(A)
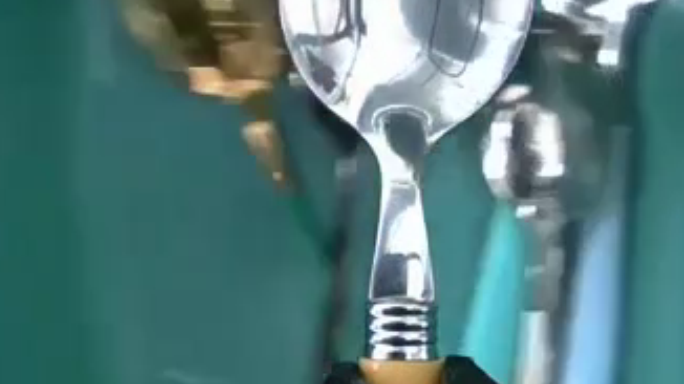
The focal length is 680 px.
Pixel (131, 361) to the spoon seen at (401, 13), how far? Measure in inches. 6 inches
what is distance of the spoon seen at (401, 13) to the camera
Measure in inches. 4 inches
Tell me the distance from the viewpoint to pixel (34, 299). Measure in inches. 7 inches
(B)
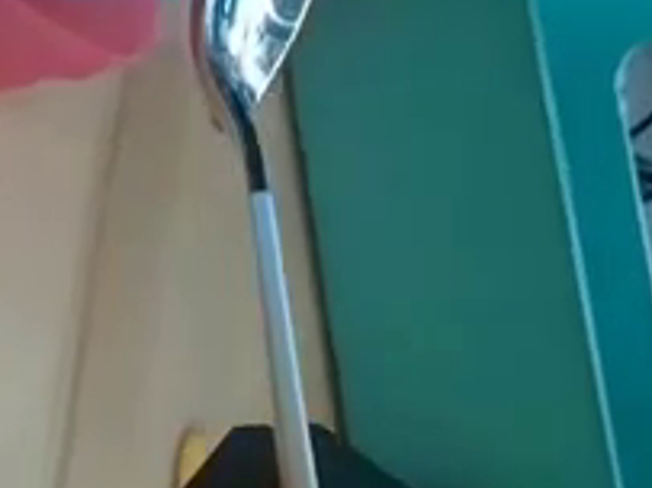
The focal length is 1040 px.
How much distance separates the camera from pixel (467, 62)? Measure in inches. 15 inches
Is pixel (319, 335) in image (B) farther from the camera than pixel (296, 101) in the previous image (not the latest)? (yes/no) Yes
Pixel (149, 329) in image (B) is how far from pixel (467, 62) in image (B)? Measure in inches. 6 inches
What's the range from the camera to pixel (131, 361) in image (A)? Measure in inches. 8 inches
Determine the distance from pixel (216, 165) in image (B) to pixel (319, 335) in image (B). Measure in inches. 3 inches
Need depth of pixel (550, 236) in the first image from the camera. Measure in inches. 8 inches
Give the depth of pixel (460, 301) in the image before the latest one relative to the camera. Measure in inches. 8 inches
